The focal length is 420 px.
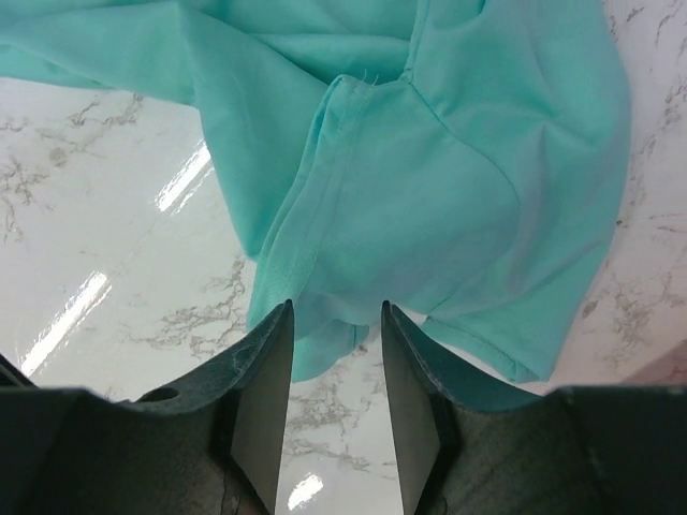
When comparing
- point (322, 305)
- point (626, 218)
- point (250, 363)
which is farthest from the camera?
point (626, 218)

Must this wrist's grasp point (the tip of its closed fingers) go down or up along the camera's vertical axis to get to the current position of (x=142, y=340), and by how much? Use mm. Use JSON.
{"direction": "down", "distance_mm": 42}

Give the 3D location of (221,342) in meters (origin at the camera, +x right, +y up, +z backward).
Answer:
(-0.088, -0.062, -0.307)

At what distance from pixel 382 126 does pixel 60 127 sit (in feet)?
0.726

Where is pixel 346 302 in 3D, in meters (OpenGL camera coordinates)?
(0.002, -0.020, -0.194)

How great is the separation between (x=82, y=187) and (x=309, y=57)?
185 millimetres

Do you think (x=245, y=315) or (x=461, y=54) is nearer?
(x=461, y=54)

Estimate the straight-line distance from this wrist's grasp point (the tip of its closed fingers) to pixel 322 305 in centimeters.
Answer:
4.2

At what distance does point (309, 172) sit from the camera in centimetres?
21.9

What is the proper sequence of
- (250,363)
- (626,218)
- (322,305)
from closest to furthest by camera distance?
(250,363), (322,305), (626,218)

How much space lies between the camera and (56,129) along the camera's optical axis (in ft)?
0.926

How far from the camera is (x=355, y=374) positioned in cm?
29.9

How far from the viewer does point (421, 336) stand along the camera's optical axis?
0.113 metres

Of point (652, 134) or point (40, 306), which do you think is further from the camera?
point (40, 306)

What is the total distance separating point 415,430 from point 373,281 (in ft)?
0.374

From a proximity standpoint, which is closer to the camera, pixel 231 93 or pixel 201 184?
pixel 231 93

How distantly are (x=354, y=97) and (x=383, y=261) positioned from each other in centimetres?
8.8

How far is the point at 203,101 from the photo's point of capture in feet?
0.716

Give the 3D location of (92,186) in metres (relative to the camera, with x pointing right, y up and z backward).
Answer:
(-0.173, 0.050, -0.289)

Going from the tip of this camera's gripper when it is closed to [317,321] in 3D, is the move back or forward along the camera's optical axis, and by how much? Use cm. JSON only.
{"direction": "forward", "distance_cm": 4.4}

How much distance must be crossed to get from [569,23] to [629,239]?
0.130 meters

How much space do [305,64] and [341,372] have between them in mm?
202

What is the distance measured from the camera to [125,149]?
10.98 inches

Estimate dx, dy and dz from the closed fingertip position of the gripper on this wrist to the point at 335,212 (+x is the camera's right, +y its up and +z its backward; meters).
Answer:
(-0.001, 0.042, -0.049)

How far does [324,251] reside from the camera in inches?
7.35

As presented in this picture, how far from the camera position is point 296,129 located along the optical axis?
0.225 metres

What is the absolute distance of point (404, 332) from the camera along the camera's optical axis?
11.4 cm
